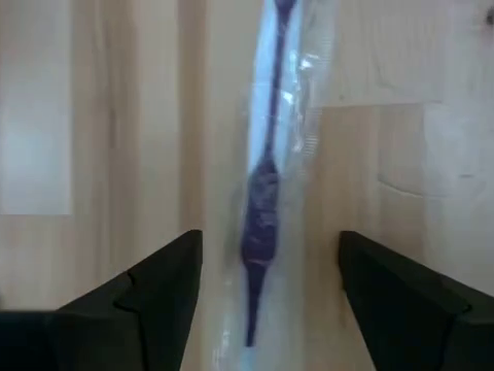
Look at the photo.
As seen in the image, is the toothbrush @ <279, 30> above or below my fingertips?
Above
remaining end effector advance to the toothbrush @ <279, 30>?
Around 1.3 cm
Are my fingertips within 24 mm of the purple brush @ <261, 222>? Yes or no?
Yes
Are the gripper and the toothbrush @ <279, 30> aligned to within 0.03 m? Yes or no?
No
